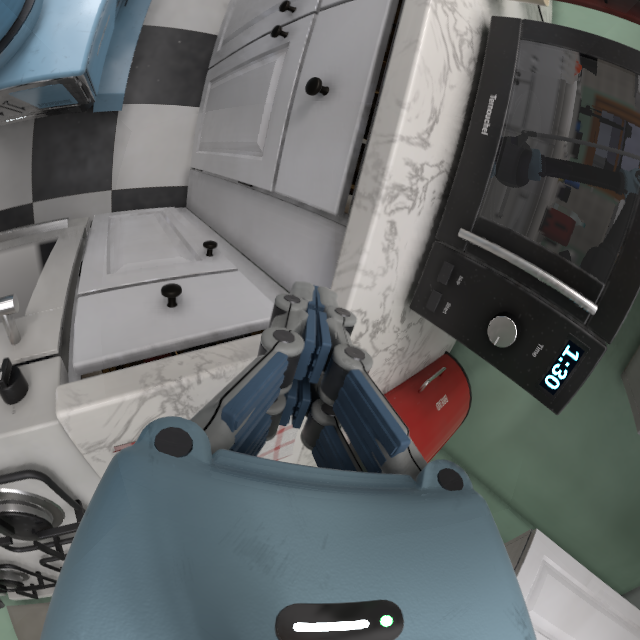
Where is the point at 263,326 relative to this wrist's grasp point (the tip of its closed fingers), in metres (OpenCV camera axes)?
(-0.068, 0.000, 0.223)

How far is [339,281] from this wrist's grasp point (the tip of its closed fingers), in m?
0.197

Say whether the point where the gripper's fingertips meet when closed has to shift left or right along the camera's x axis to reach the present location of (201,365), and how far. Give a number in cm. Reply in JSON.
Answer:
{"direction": "left", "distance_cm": 10.5}

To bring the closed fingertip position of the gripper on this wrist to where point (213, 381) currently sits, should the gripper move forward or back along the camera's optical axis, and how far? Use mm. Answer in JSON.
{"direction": "forward", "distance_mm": 103}

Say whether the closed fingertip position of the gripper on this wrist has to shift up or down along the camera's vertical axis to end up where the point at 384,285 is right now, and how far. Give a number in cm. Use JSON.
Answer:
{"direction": "up", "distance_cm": 5.4}

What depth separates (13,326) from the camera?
0.185 metres

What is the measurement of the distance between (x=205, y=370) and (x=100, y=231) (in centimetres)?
60.0

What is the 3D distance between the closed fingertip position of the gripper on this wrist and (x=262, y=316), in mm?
235

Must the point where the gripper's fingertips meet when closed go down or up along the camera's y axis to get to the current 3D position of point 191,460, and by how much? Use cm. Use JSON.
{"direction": "down", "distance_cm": 1.7}

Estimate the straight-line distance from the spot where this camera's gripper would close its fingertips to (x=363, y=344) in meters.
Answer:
0.272

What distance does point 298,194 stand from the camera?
392mm

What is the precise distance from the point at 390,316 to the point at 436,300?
0.079 m

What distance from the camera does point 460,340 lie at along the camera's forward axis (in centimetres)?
35.1

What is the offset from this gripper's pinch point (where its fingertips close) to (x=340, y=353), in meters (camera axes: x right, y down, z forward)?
(0.016, 0.003, -0.054)

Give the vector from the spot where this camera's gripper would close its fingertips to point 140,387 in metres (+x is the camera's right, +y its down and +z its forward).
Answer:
(-0.149, 0.050, 0.056)

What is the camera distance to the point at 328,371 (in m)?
0.098

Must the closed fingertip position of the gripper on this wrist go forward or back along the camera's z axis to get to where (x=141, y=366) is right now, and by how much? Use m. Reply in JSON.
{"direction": "forward", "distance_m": 0.076}

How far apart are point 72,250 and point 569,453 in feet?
4.749

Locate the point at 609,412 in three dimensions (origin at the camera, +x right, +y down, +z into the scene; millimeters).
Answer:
(837, 268, 459)

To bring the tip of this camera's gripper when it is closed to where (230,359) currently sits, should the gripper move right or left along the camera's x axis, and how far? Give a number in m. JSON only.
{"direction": "left", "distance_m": 0.080}
